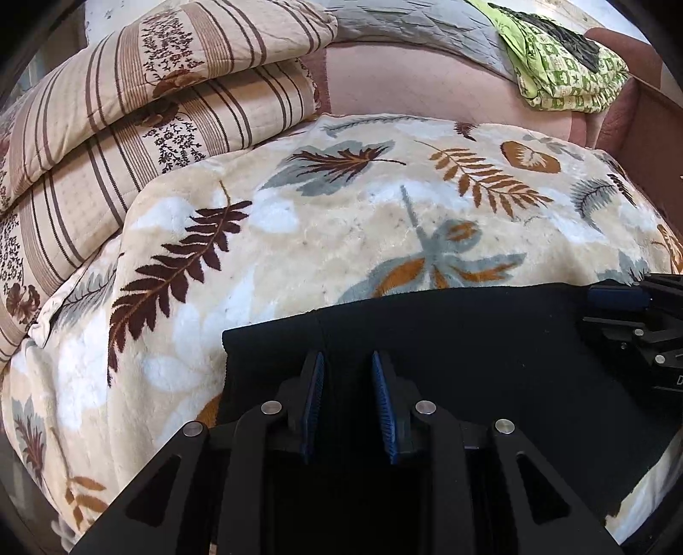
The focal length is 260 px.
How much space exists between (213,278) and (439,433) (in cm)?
17.0

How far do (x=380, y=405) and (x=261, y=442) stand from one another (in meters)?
0.05

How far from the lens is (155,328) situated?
0.14 m

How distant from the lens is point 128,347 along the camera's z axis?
11.5cm

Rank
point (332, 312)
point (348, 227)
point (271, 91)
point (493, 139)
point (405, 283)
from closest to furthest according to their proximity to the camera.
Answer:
point (332, 312) < point (405, 283) < point (348, 227) < point (271, 91) < point (493, 139)

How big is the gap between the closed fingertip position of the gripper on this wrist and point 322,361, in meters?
0.02

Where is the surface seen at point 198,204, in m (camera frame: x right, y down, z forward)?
(-0.140, -0.084, 0.212)

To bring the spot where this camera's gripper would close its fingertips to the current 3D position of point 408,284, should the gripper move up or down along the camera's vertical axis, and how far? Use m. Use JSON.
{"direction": "up", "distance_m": 0.040}

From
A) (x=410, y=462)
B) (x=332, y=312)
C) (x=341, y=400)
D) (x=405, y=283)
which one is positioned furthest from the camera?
(x=405, y=283)

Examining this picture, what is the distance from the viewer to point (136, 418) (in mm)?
99

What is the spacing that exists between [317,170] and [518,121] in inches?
21.73

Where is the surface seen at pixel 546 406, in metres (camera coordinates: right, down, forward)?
(0.098, 0.055, 0.092)

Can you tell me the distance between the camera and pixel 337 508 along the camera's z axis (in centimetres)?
8.3

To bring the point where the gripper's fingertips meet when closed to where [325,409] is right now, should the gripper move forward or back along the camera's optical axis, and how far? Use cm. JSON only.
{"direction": "back", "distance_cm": 2.6}

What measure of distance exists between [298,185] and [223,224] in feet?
0.26

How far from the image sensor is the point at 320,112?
0.48 metres

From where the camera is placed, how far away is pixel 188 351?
0.435 ft

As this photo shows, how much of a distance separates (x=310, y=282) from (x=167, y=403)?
114mm

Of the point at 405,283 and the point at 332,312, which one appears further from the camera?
the point at 405,283

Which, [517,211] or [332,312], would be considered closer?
[332,312]

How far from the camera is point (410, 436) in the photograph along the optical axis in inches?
2.62

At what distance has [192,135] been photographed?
0.24 meters

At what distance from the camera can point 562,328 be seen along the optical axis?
0.385 feet

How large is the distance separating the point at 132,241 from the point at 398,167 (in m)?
0.25

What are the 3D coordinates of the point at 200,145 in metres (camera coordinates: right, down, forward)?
(-0.177, -0.180, 0.249)

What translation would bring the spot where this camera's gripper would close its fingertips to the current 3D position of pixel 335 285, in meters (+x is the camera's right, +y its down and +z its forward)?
(-0.006, -0.039, 0.030)

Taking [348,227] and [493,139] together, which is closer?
[348,227]
